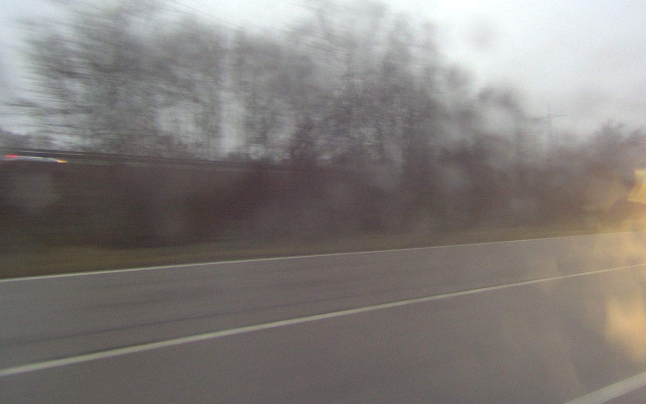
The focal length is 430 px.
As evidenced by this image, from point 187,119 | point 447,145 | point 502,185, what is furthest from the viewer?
point 187,119

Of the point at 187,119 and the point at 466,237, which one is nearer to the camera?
the point at 466,237

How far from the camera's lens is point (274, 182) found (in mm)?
15486

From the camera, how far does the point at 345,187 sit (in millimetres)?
17402

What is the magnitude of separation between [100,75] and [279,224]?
30.3 feet

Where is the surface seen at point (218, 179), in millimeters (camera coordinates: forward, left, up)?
(14808, 3610, 773)

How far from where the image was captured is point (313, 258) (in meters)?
8.67

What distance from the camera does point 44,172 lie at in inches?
558

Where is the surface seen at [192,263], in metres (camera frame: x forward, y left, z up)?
(8.10, 2.45, -1.10)

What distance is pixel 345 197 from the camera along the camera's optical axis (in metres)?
17.5

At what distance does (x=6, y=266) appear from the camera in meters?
7.70

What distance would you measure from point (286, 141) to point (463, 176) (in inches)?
446

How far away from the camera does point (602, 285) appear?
6.65 metres

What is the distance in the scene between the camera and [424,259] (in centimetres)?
886

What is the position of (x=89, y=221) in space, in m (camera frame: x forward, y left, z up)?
(11.89, 6.43, -0.51)

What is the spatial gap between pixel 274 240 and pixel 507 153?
17.6 metres

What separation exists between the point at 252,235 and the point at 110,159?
8119 millimetres

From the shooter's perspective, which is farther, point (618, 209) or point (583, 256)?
point (618, 209)

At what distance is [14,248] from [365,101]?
57.4 ft

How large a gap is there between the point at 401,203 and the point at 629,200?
20038 mm

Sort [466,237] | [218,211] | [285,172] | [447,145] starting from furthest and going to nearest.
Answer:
[447,145], [285,172], [218,211], [466,237]

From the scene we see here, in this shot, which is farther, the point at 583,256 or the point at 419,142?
the point at 419,142

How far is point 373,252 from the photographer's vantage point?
9845mm
